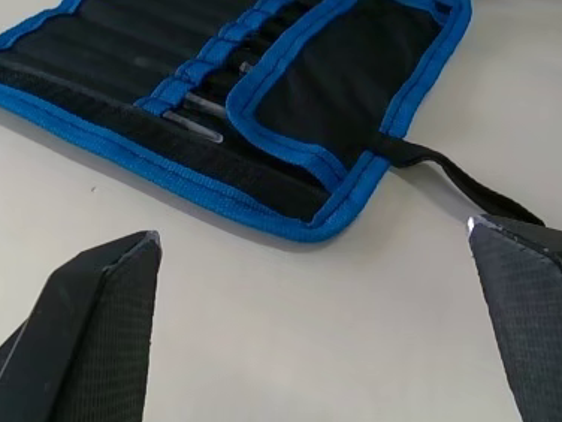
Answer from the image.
Q: Tell me the distance from the viewpoint to the point at (359, 361). I need it in centimetres. Digits only.
A: 17.5
Q: the depth at the point at (392, 234) in centimetres? Digits only.
A: 20.9
Q: Give the depth of the point at (366, 177) relative to the camera. I need it in centimetres. Digits only.
A: 21.7
Q: Say the depth of the point at (284, 6). I need it in centimetres. Digits only.
A: 29.3
Q: How far from the point at (366, 177) is the point at (389, 346) in centimetres? Digits only.
A: 6.5
Q: Please tell me the depth of the point at (39, 222) as seen from the camera. I need it in centimetres. Digits only.
A: 19.4
